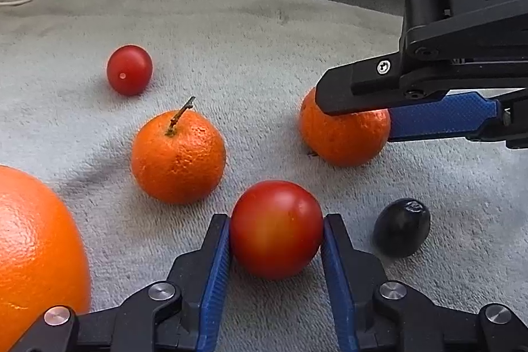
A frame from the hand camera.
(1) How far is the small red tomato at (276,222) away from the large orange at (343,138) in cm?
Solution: Taking depth into account, the small red tomato at (276,222) and the large orange at (343,138) are 5 centimeters apart.
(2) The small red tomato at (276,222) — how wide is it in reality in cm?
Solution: To fit around the small red tomato at (276,222), the fingers should spread 3 centimeters.
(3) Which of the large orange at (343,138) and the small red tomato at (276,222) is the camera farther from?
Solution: Between the large orange at (343,138) and the small red tomato at (276,222), the more distant from the lens is the large orange.
